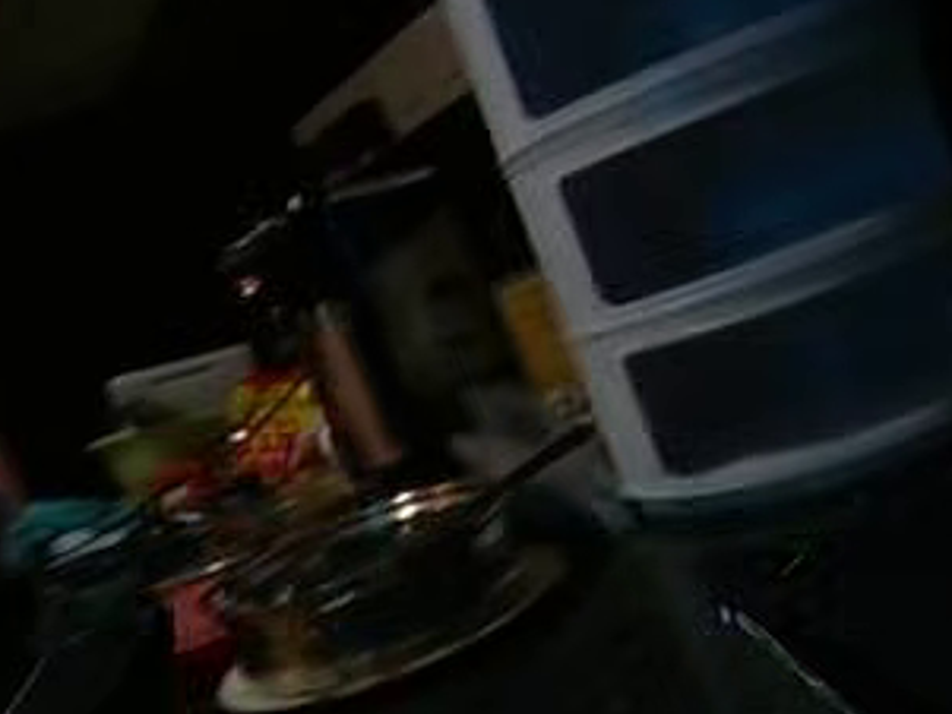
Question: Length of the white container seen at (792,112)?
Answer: 21.3 centimetres

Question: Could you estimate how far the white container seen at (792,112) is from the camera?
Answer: 65.6 centimetres

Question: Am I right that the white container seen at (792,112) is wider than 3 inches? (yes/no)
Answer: yes

